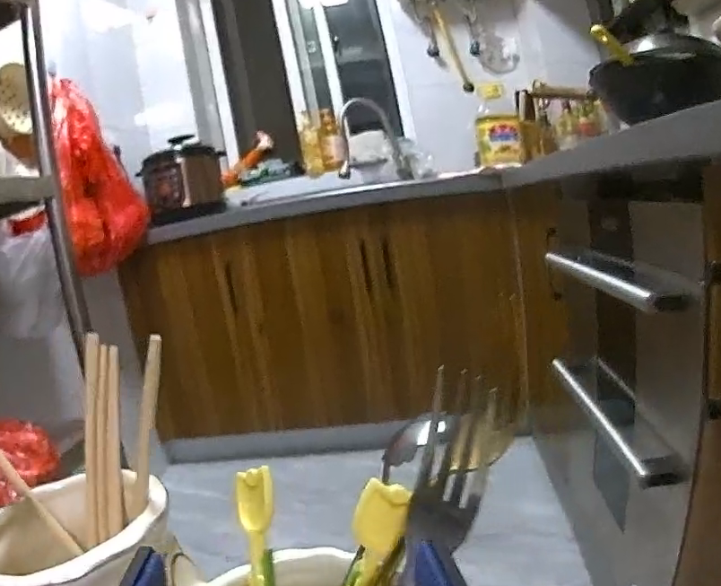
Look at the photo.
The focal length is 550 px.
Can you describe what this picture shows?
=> It shows a kitchen with a counter running around a corner, a sink by the window, a dark wok on the right, and utensils standing in pale holders in the foreground.
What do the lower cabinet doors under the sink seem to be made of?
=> They seem to be made of wood or a wood-look board.
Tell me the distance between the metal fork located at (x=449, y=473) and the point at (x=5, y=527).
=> 173 mm
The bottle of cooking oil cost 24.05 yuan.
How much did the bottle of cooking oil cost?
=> The bottle of cooking oil cost 24.05 yuan.
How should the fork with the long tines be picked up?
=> Grip it by the handle and keep clear of the pointed tines, lifting it straight up out of its holder.
